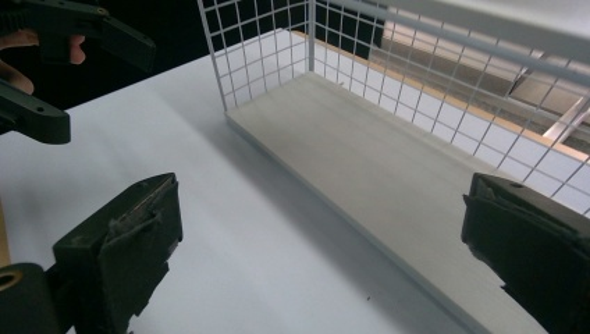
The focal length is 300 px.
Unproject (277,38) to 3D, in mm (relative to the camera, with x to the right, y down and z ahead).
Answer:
(-32, -241, 567)

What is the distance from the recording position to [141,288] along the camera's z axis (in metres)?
0.070

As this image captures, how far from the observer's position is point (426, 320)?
0.226 meters

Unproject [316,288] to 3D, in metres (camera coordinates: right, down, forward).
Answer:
(0.018, 0.100, 0.248)

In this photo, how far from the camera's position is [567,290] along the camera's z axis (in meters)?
0.061

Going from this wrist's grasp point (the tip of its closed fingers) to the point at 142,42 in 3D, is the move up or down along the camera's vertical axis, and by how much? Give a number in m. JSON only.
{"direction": "up", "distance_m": 0.100}

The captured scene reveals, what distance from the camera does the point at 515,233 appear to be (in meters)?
0.071

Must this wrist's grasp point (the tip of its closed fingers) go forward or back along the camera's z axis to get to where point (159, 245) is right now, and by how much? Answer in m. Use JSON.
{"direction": "back", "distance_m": 0.035}

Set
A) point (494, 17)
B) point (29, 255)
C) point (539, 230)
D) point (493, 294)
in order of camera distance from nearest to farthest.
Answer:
point (539, 230) → point (494, 17) → point (493, 294) → point (29, 255)

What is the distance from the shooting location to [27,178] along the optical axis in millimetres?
347

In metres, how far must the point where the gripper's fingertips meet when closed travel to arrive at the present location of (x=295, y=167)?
0.208

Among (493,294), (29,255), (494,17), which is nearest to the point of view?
(494,17)

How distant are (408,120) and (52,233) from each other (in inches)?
16.14

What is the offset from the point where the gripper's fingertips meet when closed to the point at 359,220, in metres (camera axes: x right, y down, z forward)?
(0.050, 0.042, 0.159)

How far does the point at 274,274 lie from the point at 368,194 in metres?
0.115

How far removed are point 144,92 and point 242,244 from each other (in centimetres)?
32.2

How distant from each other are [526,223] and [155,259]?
0.088 meters

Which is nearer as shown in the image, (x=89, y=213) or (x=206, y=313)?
(x=206, y=313)

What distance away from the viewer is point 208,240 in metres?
0.284

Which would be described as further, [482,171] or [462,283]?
[482,171]

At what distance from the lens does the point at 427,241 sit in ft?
0.833

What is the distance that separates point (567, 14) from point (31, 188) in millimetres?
463

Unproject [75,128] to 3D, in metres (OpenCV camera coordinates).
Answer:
(-0.298, -0.052, 0.409)

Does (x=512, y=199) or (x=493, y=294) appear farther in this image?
(x=493, y=294)

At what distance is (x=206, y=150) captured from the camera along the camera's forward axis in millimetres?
367

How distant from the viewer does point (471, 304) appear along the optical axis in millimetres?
218

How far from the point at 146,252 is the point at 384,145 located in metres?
0.301
